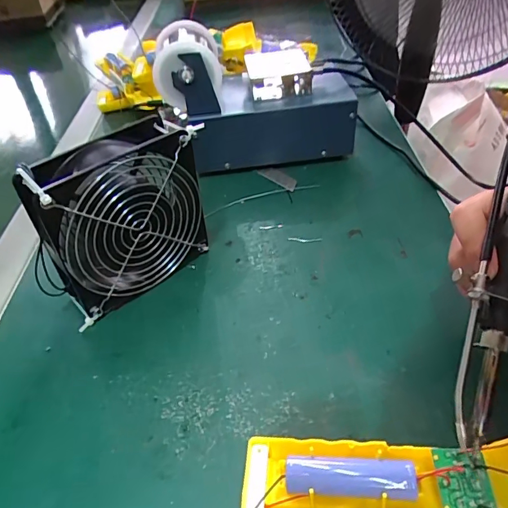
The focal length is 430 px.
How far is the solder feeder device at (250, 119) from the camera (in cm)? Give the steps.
Endpoints: (161, 97), (356, 97)
Actual size ≈ 22.4 cm
Apparent size = 356 - 161 = 195 px
Distance = focal length * actual size / apparent size = 430 * 22.4 / 195 = 49.4 cm
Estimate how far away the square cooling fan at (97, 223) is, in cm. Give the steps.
Endpoints: (34, 271), (202, 206)
Actual size ≈ 14.3 cm
Apparent size = sqrt((202 - 34)^2 + (271 - 206)^2) = 180 px
Distance = focal length * actual size / apparent size = 430 * 14.3 / 180 = 34.2 cm
